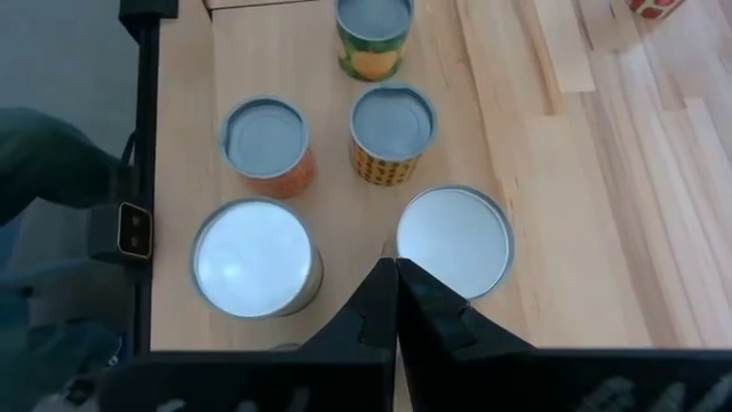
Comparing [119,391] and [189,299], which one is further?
[189,299]

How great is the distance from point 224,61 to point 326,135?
0.121 meters

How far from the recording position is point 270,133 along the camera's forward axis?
10.64 inches

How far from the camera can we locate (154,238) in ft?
1.126

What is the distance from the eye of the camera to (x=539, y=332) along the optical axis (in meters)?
0.336

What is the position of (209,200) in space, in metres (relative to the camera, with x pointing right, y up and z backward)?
(-0.148, 0.008, -0.355)

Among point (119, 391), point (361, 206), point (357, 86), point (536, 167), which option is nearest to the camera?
point (119, 391)

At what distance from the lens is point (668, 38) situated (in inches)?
16.86

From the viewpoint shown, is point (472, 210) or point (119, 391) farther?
point (472, 210)

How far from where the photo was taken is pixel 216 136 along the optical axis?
37.2cm

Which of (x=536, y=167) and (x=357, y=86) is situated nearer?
(x=357, y=86)

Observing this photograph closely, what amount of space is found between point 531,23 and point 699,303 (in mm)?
339

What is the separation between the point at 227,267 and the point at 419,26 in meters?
0.349

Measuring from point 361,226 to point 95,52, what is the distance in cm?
144.6

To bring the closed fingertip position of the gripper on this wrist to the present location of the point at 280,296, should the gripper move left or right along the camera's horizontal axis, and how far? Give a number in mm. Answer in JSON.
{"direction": "left", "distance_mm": 56}

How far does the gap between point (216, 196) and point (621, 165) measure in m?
0.413

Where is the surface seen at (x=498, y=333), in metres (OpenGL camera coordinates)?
(0.023, -0.021, -0.064)

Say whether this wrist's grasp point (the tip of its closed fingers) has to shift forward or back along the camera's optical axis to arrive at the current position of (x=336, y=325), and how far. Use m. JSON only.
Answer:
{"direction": "back", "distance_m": 0.043}

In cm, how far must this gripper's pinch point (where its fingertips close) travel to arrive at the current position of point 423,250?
10.4

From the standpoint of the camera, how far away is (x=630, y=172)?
38.2 centimetres

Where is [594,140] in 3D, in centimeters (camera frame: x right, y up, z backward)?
(24.4, 7.3, -38.9)

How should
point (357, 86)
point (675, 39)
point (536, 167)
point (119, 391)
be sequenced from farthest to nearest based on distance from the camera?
point (675, 39) → point (536, 167) → point (357, 86) → point (119, 391)

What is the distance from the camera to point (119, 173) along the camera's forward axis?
1.061 feet

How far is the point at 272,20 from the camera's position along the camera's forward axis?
35.7 cm

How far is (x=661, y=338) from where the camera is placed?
34.0 cm

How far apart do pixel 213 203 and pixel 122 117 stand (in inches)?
44.20

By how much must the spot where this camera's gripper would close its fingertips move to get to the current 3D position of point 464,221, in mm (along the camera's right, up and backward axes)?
(48, 11, -107)
